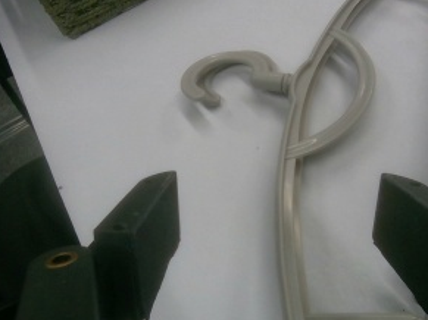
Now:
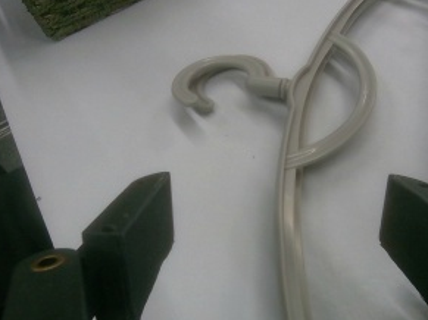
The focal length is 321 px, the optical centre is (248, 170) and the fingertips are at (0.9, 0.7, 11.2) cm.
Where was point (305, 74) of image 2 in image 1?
[306, 69]
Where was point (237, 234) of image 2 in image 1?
[241, 219]
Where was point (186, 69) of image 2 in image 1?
[193, 65]
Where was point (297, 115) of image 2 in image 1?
[298, 108]
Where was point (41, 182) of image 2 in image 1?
[62, 172]
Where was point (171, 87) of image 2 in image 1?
[180, 82]
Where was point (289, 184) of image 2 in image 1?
[289, 173]
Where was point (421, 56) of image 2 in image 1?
[420, 49]
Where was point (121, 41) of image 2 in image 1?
[132, 39]
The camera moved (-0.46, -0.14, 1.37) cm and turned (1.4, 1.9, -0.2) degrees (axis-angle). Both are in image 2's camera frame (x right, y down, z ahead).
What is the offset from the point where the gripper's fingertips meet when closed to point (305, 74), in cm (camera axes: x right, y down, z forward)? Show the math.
Match in image 1: (306, 69)
Lens distortion: small
Without the rotation = (306, 69) rotated by (-1.4, -1.9, 0.2) degrees = (295, 78)
Disparity in x = 295 - 305 = -10 px
Pixels from centre = 295 - 248 = 47 px
Depth = (focal length * move right - pixels from centre * move ahead) / disparity = (321 * (-0.46) - 47 * 1.37) / (-10) = (-147.66 - 64.39) / (-10) = -212.05 / (-10) = 21.2 cm
Right of the camera = (x - centre x) * depth / focal length = (305 - 248) * 21.2 / 321 = 3.8 cm
Down from the camera = (y - centre y) * depth / focal length = (74 - 170) * 21.2 / 321 = -6.3 cm
Offset = (right, down, depth) - fingertips = (3.8, -6.3, 21.2) - (0.9, 0.7, 11.2) = (2.9, -7.0, 10.0) cm
Between the fingers? no
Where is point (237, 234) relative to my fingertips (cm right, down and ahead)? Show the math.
Match in image 1: (241, 219)
Lens distortion: small
Without the rotation = (241, 219) rotated by (-1.4, -1.9, 0.2) degrees = (230, 227)
Disparity in x = 230 - 237 = -7 px, too small to triangulate
Depth by eye: about 17.7 cm
Right of the camera = (x - centre x) * depth / focal length = (237 - 248) * 17.7 / 321 = -0.6 cm
Down from the camera = (y - centre y) * depth / focal length = (234 - 170) * 17.7 / 321 = 3.5 cm
Offset = (right, down, depth) - fingertips = (-0.6, 3.5, 17.7) - (0.9, 0.7, 11.2) = (-1.5, 2.8, 6.5) cm
Between the fingers? no
